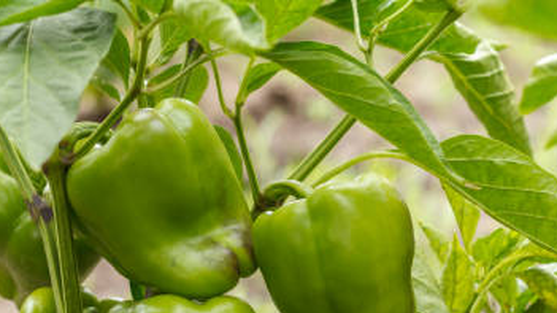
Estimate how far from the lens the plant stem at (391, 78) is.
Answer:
25.5in
